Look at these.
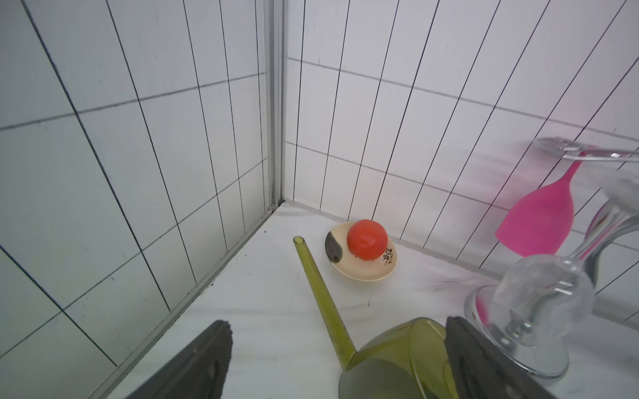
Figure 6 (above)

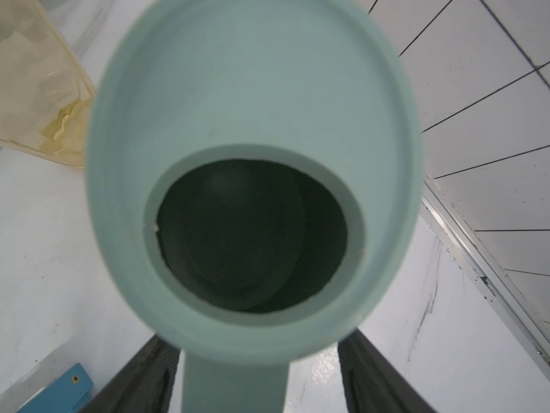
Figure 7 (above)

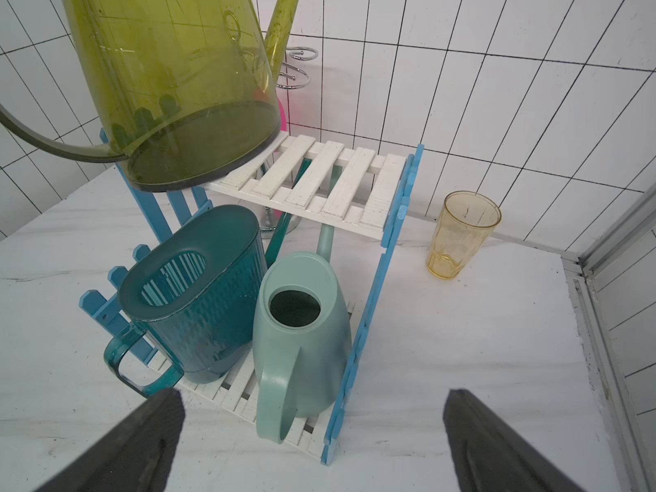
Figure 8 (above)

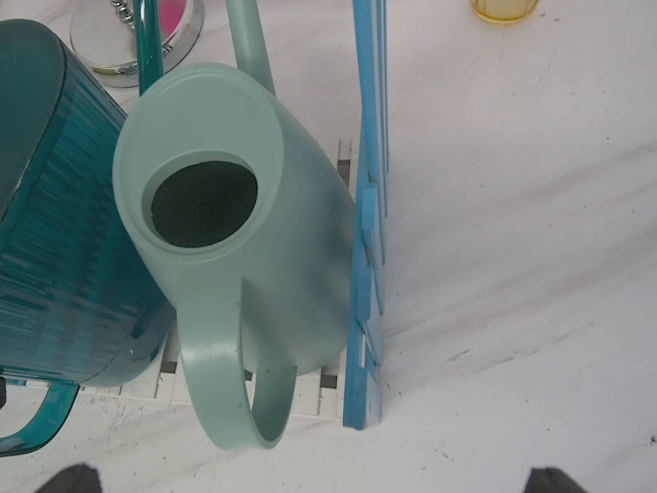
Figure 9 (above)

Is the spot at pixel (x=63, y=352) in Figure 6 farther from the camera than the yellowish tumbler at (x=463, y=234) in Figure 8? No
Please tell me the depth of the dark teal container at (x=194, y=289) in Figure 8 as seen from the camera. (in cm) 26.6
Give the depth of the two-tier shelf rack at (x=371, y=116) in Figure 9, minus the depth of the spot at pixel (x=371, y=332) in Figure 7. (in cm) -5.4
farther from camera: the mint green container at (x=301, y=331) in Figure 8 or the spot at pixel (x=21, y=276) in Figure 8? spot at pixel (x=21, y=276) in Figure 8
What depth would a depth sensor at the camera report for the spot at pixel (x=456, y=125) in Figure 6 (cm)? 40.3
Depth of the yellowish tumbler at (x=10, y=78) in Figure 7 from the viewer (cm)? 10.1
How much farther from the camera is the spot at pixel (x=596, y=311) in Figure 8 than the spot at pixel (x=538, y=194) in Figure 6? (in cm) 16.8
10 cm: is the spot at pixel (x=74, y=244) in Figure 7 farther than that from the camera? Yes
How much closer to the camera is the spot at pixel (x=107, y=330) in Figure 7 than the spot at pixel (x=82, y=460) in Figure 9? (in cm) 16.4
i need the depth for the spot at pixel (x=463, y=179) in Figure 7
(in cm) 29.1
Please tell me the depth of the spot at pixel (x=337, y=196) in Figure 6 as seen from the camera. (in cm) 55.3
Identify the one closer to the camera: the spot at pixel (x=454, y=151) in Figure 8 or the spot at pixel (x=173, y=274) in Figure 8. spot at pixel (x=173, y=274) in Figure 8
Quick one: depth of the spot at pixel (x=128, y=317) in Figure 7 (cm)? 18.7
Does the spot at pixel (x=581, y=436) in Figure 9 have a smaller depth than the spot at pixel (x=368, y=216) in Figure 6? Yes
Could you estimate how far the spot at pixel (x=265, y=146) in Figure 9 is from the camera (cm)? 18.7
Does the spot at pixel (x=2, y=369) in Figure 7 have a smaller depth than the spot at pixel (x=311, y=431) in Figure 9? Yes
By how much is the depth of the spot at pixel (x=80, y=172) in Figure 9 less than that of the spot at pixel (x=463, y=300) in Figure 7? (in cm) 3.7
